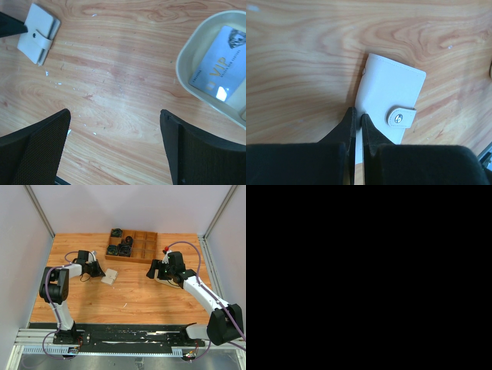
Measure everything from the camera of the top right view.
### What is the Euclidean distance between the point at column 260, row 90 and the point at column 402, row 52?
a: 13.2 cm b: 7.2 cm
a

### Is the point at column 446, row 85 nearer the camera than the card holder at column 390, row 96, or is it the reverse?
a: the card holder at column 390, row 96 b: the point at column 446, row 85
a

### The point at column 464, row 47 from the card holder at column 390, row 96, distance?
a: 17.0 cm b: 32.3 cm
a

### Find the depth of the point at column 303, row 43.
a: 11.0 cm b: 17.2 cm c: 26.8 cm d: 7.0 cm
a

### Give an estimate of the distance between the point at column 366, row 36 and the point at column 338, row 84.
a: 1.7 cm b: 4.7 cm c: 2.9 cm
b

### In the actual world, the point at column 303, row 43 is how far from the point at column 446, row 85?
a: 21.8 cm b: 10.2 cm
a

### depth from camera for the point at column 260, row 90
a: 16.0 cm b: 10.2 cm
b

